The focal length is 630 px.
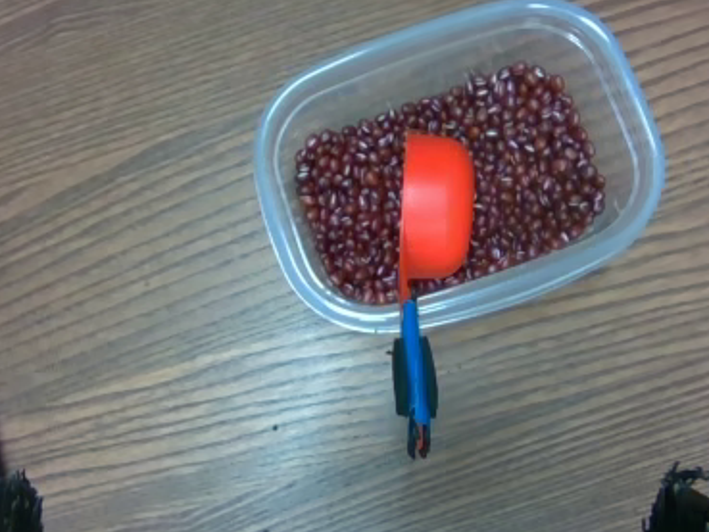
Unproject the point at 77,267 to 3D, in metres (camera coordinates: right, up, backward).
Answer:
(-0.148, -0.001, -0.332)

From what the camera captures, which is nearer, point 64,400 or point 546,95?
point 546,95

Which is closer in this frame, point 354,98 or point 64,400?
point 354,98

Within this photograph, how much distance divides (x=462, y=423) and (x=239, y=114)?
0.200 m

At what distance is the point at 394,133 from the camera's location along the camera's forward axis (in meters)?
0.302

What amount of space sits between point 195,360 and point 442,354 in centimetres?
12.7

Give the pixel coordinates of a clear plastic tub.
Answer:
(627, 106)

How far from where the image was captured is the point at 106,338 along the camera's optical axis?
1.068ft

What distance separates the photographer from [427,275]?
0.864ft

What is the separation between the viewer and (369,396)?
0.313m

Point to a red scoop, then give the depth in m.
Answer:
(435, 202), 0.251 m

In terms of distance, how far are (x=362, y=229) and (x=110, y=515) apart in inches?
7.62

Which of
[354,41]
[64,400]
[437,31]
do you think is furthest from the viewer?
[354,41]

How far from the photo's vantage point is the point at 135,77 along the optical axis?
34.7cm

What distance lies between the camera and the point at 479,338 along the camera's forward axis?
0.314 meters

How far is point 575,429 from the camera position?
0.999 feet

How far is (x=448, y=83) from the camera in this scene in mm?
296

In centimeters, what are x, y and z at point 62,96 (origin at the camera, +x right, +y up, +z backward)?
(-16.3, 9.4, -34.8)

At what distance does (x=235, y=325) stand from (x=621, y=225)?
0.189m
